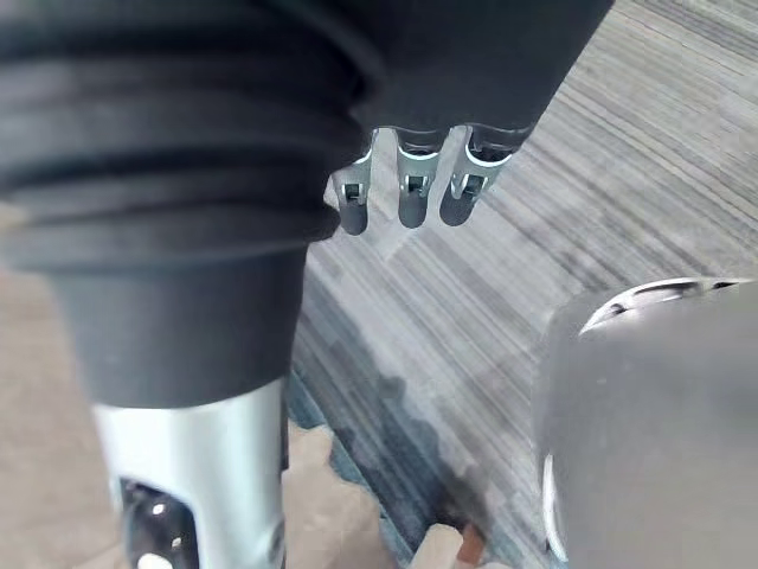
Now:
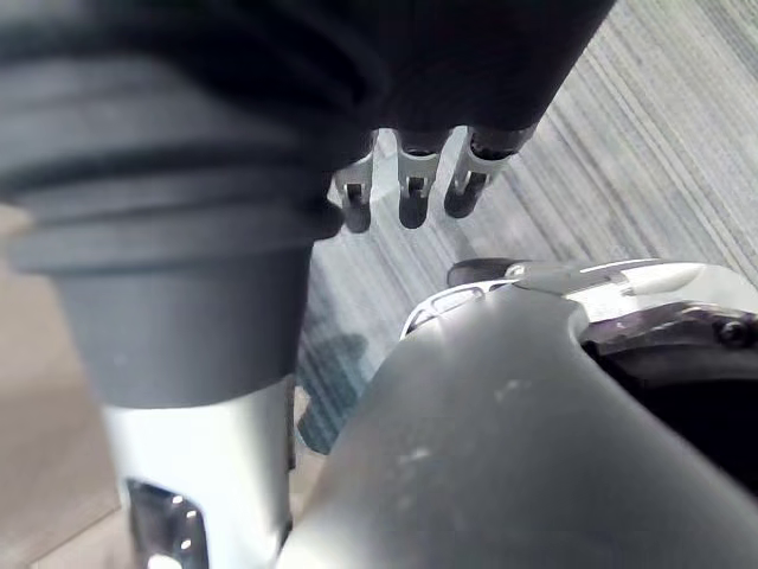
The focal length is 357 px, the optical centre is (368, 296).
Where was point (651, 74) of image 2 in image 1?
[597, 80]
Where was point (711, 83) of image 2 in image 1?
[660, 67]
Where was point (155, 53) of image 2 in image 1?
on the gripper
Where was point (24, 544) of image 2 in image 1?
[107, 539]
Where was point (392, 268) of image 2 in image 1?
[408, 311]
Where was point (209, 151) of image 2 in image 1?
on the gripper
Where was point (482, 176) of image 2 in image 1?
on the gripper
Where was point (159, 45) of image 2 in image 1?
on the gripper
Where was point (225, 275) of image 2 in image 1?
on the gripper
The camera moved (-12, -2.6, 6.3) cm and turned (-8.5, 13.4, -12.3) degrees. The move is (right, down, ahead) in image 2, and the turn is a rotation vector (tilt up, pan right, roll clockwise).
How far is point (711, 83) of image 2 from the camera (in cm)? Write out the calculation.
Same point in image 1: (660, 67)
Lens distortion: too large to triangulate
Estimated depth ≈ 50.4 cm
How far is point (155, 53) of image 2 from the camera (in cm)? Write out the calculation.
Same point in image 1: it moves with the camera, so can't triangulate
Estimated depth ≈ 3.5 cm
